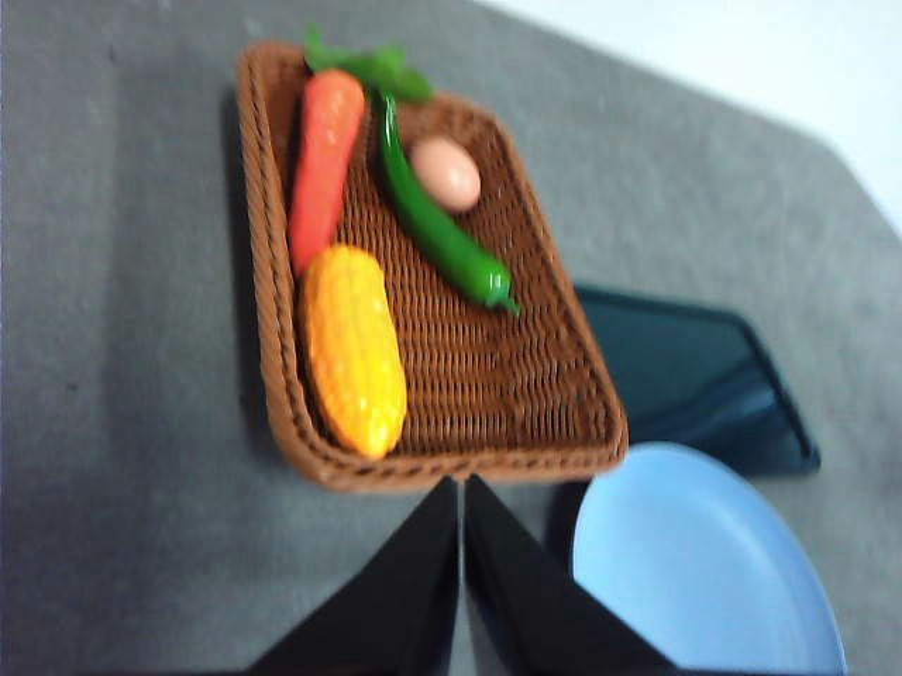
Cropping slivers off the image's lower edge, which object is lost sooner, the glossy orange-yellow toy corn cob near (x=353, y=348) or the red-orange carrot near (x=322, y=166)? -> the glossy orange-yellow toy corn cob
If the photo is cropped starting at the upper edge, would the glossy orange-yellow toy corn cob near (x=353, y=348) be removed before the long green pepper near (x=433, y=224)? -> no
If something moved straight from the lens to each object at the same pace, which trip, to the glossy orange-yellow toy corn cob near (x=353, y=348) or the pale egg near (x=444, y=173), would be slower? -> the pale egg
